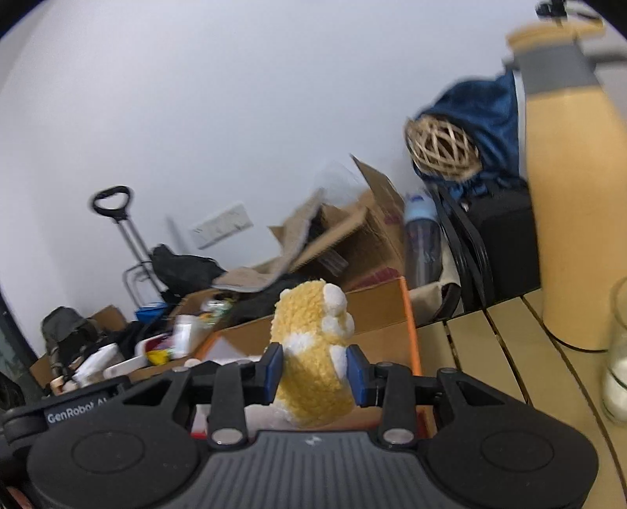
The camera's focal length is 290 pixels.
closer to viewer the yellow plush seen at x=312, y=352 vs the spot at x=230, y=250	The yellow plush seen at x=312, y=352.
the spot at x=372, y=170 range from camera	0.63 m.
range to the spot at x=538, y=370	0.22 m.
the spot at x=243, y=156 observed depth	0.88 m.
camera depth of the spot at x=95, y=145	0.92 m.
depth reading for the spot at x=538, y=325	0.27 m.
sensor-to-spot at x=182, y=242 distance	1.07 m.
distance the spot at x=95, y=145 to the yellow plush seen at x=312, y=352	1.42 m.
